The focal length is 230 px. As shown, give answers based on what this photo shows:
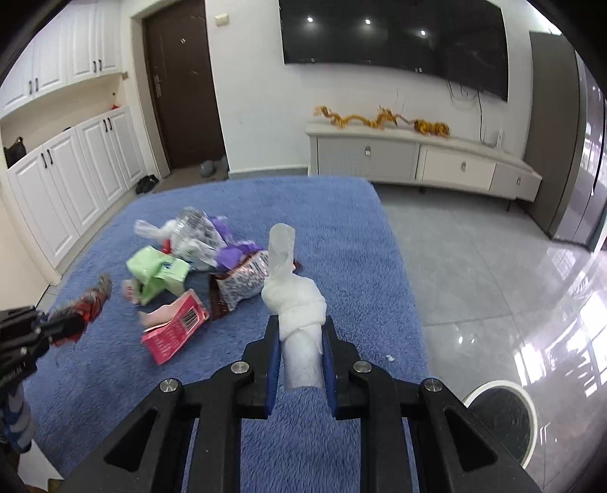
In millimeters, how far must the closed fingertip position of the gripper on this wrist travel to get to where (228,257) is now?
121

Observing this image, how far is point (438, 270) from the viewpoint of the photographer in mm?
860

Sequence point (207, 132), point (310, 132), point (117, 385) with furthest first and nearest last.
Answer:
point (207, 132), point (310, 132), point (117, 385)

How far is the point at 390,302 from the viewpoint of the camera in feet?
0.704

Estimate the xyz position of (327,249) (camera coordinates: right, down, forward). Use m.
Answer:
(0.033, -0.017, 0.278)

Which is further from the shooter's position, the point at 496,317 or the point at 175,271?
the point at 496,317

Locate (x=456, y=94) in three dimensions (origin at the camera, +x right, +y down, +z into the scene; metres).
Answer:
(1.040, -1.126, 0.961)

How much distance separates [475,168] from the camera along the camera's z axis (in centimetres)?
106.3

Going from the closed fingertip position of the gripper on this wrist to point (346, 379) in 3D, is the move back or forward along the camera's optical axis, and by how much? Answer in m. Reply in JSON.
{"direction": "back", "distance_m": 0.055}

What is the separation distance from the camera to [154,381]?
0.165m

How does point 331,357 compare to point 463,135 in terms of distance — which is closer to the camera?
point 331,357

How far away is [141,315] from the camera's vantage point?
0.593 ft

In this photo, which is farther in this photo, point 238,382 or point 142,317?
point 142,317

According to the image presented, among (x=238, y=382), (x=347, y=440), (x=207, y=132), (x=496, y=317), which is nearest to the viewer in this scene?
(x=238, y=382)

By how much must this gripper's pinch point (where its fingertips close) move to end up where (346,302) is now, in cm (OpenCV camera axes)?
(4.4, 0.1, 9.1)

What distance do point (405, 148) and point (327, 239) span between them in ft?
3.693

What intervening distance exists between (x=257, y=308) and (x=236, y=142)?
1.520 meters

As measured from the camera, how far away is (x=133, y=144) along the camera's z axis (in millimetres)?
1617

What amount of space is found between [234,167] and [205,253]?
150.6 cm

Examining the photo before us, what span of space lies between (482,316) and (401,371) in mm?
803

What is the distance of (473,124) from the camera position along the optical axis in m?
1.075

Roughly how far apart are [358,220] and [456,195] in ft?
5.087

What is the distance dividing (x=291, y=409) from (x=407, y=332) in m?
0.120

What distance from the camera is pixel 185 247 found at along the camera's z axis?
0.245 m

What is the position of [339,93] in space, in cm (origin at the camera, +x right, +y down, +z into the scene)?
(23.8, -103.1, 111.9)

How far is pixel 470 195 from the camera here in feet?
4.487

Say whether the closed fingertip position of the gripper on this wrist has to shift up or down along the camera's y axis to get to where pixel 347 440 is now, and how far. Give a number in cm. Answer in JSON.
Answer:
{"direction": "down", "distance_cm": 8.8}
